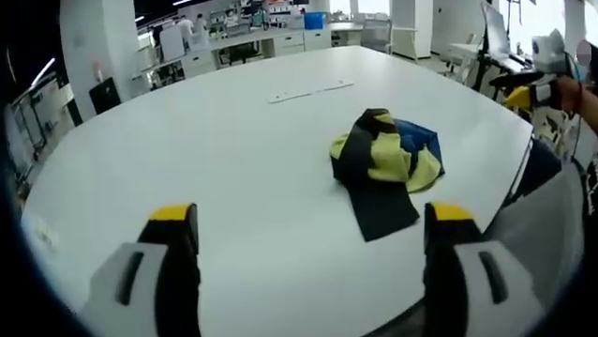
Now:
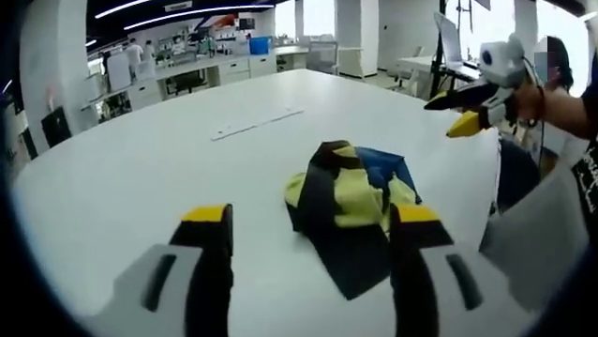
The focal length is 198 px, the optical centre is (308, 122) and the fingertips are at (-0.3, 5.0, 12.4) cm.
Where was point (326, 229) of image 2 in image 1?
[360, 180]
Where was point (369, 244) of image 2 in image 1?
[395, 197]
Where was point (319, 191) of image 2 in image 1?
[358, 147]
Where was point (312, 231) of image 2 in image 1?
[348, 180]
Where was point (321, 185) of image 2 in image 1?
[361, 143]
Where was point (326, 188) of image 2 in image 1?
[365, 146]
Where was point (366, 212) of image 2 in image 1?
[394, 170]
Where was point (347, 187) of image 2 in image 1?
[382, 147]
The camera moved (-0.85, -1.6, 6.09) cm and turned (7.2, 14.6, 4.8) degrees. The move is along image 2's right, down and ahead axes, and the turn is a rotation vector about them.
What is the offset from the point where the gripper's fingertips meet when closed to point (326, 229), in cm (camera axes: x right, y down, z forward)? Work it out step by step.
Same point in image 1: (360, 180)
Lens distortion: too large to triangulate
Depth ≈ 23.9 cm
Right of the camera ≈ 2.5 cm
Down from the camera ≈ 14.4 cm
From the fingertips = (right, down, depth) - fingertips = (2.5, 14.4, 23.9) - (-0.3, 5.0, 12.4) = (2.8, 9.4, 11.5) cm
If I closed now, would that point be between the fingertips? no
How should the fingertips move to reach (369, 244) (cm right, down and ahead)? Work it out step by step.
Same point in image 1: (395, 197)
Lens distortion: too large to triangulate
Depth ≈ 21.6 cm
Right of the camera ≈ 8.1 cm
Down from the camera ≈ 16.0 cm
From the fingertips = (right, down, depth) - fingertips = (8.1, 16.0, 21.6) - (-0.3, 5.0, 12.4) = (8.4, 11.0, 9.2) cm
If I closed now, would that point be between the fingertips? no
